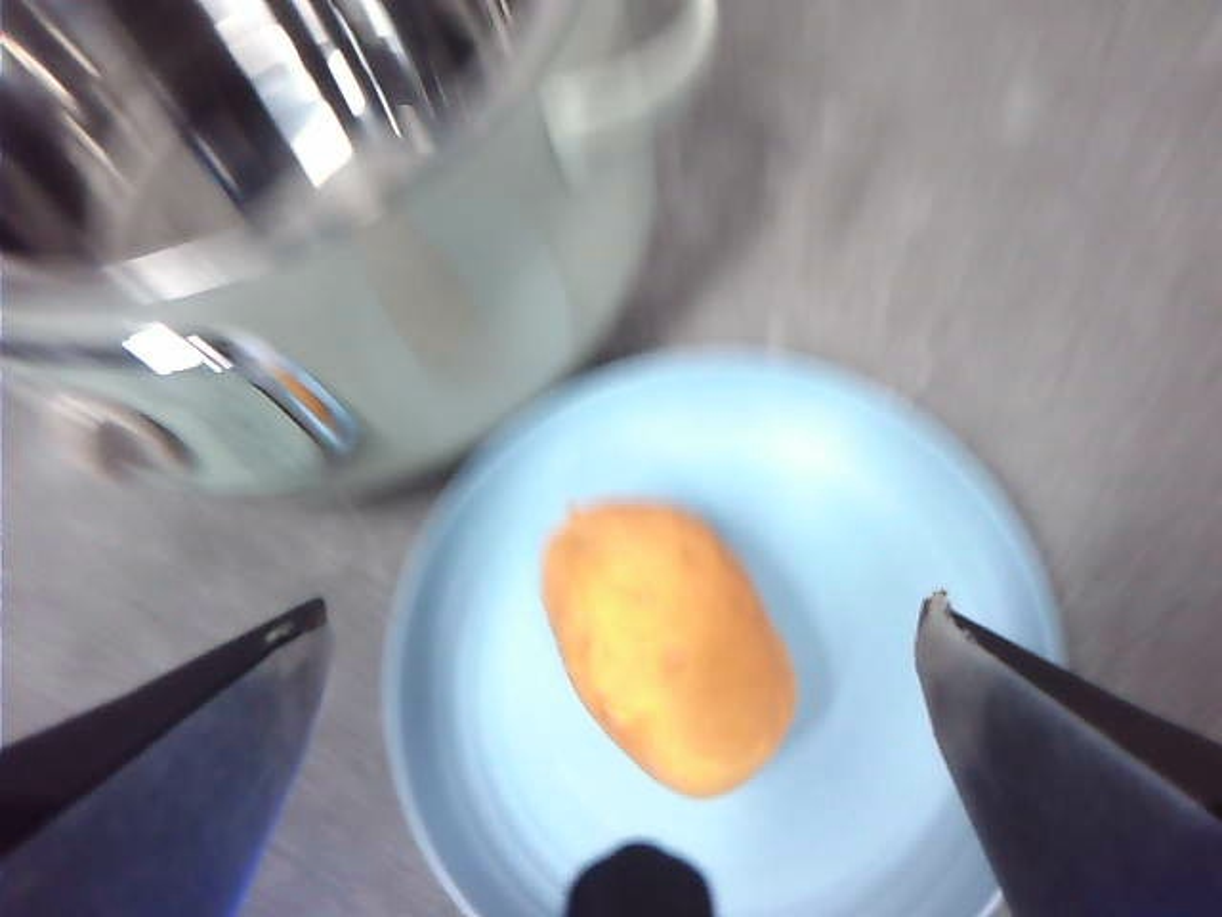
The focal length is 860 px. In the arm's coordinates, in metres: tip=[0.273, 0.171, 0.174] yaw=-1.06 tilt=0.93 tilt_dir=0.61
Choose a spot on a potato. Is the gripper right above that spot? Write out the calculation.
Potato: pixel (676, 658)
Going straight down, the gripper lands at: (672, 772)
Gap right in the image ≈ 0.002 m
Gap up in the image ≈ 0.026 m
Image right, in the arm's axes = (cos(yaw), sin(yaw)) = (cos(-1.06), sin(-1.06)) = (0.489, -0.872)
Image up, in the arm's axes = (-sin(yaw), cos(yaw)) = (0.872, 0.489)
Move = gap right · image right + gap up · image up = 0.002 · (0.489, -0.872) + 0.026 · (0.872, 0.489) = (0.024, 0.011) m
New position = tip + move = (0.273, 0.171) + (0.024, 0.011) = (0.297, 0.182) m
Distance to move = √(0.024² + 0.011²) = 0.026 m
Lined up (within 0.02 m)? 0.026 ≥ 0.02, so no
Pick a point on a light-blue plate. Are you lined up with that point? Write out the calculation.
Light-blue plate: pixel (850, 505)
Going straight down, the gripper lands at: (672, 772)
Gap right in the image ≈ 0.060 m
Gap up in the image ≈ 0.093 m
Image right, in the arm's axes = (cos(yaw), sin(yaw)) = (cos(-1.06), sin(-1.06)) = (0.489, -0.872)
Image up, in the arm's axes = (-sin(yaw), cos(yaw)) = (0.872, 0.489)
Move = gap right · image right + gap up · image up = 0.060 · (0.489, -0.872) + 0.093 · (0.872, 0.489) = (0.110, -0.007) m
New position = tip + move = (0.273, 0.171) + (0.110, -0.007) = (0.383, 0.164) m
Distance to move = √(0.110² + (-0.007)²) = 0.110 m
Lined up (within 0.02 m)? 0.110 ≥ 0.02, so no
